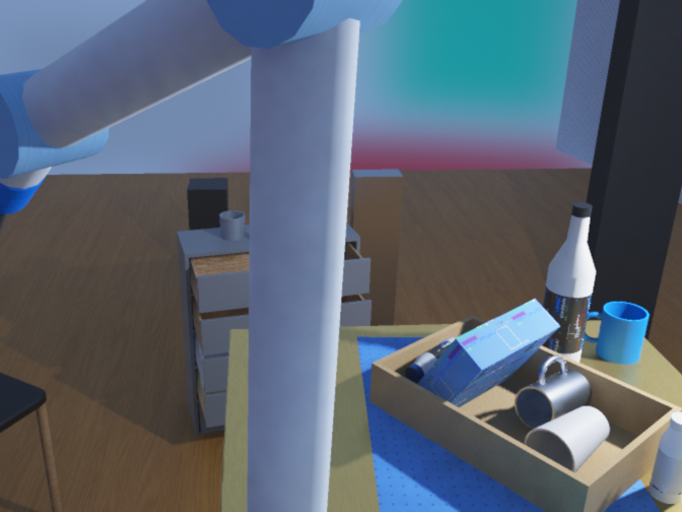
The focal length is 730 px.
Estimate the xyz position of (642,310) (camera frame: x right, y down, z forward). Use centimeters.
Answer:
(54.8, 9.9, 136.7)

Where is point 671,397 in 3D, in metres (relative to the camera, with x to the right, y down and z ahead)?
(0.553, 0.238, 1.263)

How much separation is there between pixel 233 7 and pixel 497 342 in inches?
30.67

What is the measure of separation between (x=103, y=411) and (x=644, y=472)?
2108 mm

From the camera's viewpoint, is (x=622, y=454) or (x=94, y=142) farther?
(x=622, y=454)

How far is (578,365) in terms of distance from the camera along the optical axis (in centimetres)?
120.4

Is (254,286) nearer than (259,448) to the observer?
Yes

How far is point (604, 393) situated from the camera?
1.181 metres

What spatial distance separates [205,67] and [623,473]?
0.809m

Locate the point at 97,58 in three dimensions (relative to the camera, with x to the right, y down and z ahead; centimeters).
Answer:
(-18.8, -15.3, 55.8)

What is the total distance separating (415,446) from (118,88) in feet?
2.460

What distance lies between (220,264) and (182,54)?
1.946 m

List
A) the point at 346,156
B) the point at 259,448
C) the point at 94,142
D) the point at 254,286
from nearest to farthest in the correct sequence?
the point at 346,156
the point at 254,286
the point at 259,448
the point at 94,142

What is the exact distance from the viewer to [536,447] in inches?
42.52

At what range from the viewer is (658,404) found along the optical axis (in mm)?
1118

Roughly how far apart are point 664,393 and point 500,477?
40.4 centimetres

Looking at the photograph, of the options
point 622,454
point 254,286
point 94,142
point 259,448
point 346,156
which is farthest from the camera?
point 622,454

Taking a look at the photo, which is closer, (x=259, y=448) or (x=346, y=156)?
(x=346, y=156)

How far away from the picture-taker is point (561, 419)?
106.6cm

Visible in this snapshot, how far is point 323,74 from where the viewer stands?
0.457 m

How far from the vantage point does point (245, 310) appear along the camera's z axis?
249.2 centimetres

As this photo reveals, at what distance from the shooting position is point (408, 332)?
1.440m

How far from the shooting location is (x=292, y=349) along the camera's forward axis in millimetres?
537
